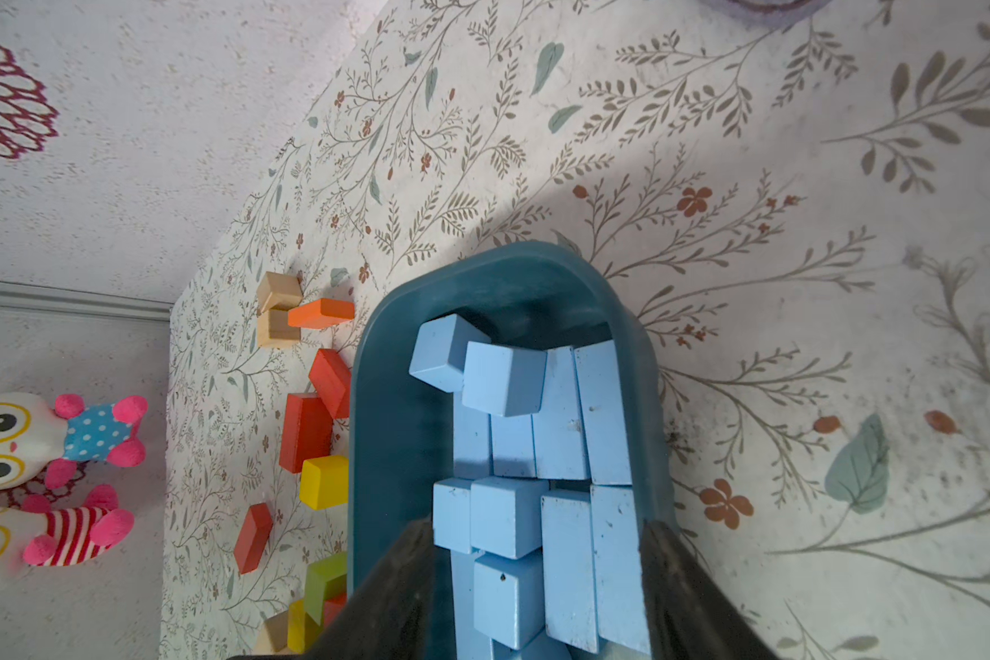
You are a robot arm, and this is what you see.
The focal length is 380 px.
tool tip to the dark teal tub @ column 399, row 350, distance please
A rough figure will do. Tell me briefly.
About 155 millimeters straight-line.

